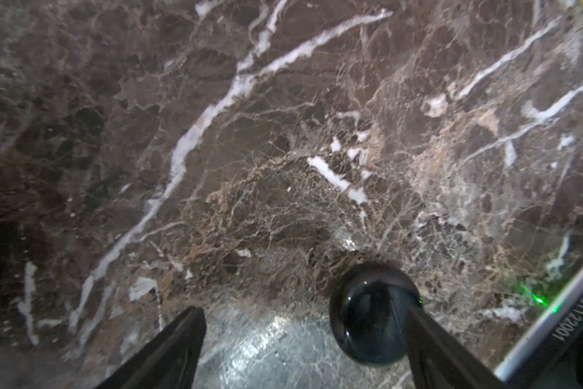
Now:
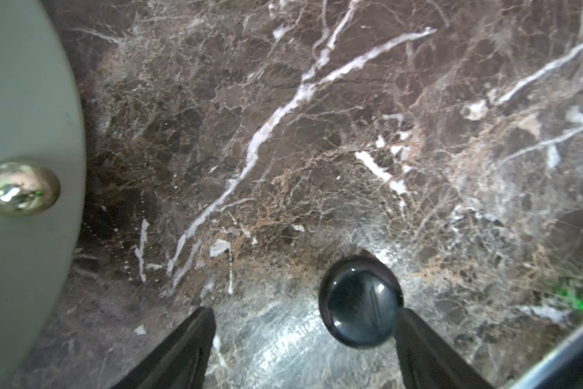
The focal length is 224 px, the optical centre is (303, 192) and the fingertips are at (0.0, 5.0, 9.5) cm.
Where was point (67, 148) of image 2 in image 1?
out of view
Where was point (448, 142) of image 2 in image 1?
[409, 142]
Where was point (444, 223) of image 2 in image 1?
[408, 232]
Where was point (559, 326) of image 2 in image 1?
[518, 325]
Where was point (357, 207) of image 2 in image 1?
[312, 222]
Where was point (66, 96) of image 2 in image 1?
out of view
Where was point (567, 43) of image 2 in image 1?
[521, 34]
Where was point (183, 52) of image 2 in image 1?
[67, 30]
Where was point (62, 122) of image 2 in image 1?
out of view
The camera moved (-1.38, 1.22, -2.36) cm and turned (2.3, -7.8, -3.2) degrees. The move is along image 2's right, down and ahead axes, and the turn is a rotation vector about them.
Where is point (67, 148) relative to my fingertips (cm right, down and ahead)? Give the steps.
Match in image 1: out of view, so can't triangulate
Estimated depth ≈ 10.9 cm
Right of the camera = (x - centre x) · depth / focal length = (67 - 303) · 10.9 / 224 = -11.5 cm
Down from the camera = (y - centre y) · depth / focal length = (148 - 192) · 10.9 / 224 = -2.1 cm
From the fingertips = (right, down, depth) - fingertips = (-11.5, -2.1, 10.9) - (0.0, 5.0, 9.5) = (-11.5, -7.1, 1.4) cm
Between the fingers? no
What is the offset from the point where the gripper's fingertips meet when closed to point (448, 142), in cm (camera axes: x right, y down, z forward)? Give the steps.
Match in image 1: (409, 142)
Lens distortion: small
With the camera's turn undone = (409, 142) rotated by (-2.3, 7.8, 3.2) degrees = (451, 155)
Disparity in y = 155 - 142 = 13 px
Pixels from centre = 155 - 192 = -37 px
Depth = (focal length · move down - pixels from centre · move ahead) / disparity = (224 · 1.22 - (-37) · (-2.36)) / 13 = (273.28 - 87.32) / 13 = 185.96 / 13 = 14.3 cm
Right of the camera ≈ 9.3 cm
Down from the camera ≈ -3.0 cm
From the fingertips = (right, down, depth) - fingertips = (9.3, -3.0, 14.3) - (0.0, 5.0, 9.5) = (9.3, -8.0, 4.8) cm
Between the fingers? no
